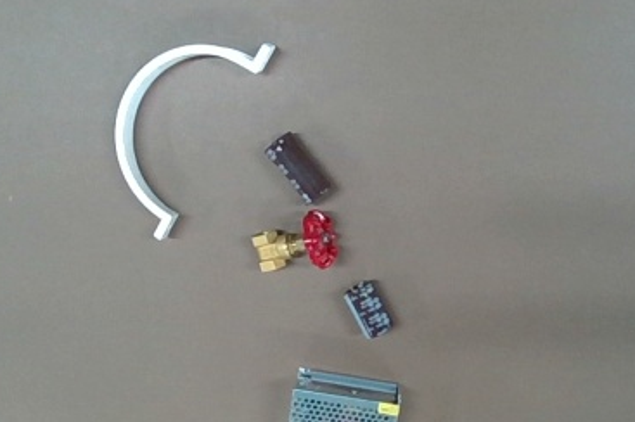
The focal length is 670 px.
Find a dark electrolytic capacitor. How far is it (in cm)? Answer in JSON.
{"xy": [286, 151], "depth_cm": 58.5}
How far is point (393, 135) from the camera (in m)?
0.599
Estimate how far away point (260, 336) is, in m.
0.650
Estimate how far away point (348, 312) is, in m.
0.638
